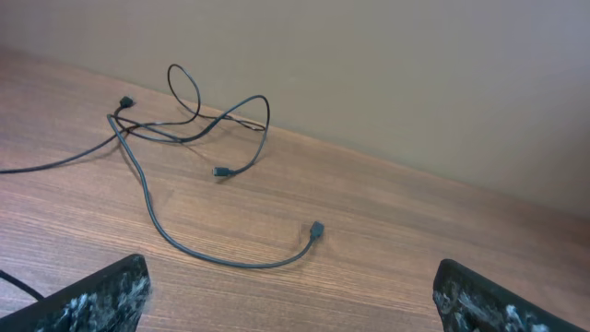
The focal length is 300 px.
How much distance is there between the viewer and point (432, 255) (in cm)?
42.2

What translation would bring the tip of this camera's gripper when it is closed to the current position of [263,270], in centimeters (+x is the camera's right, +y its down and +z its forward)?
(-3.2, 7.3, 21.1)

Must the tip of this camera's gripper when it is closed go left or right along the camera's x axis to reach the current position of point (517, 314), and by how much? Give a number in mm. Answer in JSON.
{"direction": "right", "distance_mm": 48}

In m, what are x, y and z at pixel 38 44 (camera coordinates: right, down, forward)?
(-0.470, -0.223, 0.540)

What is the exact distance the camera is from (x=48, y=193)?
0.30m

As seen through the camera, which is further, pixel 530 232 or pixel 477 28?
pixel 530 232

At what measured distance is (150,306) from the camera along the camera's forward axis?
0.785 feet

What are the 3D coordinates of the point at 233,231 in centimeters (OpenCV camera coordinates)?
(-7.0, 7.4, 33.8)

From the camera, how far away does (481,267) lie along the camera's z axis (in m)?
0.44

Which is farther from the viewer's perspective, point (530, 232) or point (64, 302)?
point (530, 232)

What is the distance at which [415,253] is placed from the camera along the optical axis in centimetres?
41.3

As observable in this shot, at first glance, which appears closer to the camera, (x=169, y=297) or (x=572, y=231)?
(x=169, y=297)

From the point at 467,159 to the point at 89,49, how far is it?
814mm

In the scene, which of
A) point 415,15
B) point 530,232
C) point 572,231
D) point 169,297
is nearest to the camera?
point 169,297

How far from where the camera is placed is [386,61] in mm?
572

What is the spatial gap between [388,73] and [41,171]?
0.56m

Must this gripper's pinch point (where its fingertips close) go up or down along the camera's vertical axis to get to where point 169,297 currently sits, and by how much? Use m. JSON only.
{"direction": "down", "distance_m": 0.076}

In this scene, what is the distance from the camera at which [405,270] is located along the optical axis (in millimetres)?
377

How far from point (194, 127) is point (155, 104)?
94 mm

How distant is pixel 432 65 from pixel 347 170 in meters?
0.27

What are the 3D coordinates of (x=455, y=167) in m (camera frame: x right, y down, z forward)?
(0.374, 0.001, 0.694)

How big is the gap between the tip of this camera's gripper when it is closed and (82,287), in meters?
0.06

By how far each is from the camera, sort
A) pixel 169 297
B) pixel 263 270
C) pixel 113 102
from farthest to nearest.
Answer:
pixel 113 102, pixel 263 270, pixel 169 297

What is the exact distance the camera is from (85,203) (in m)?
0.30

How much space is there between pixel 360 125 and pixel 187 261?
46.2 centimetres

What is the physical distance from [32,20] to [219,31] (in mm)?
325

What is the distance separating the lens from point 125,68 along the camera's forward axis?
566 mm
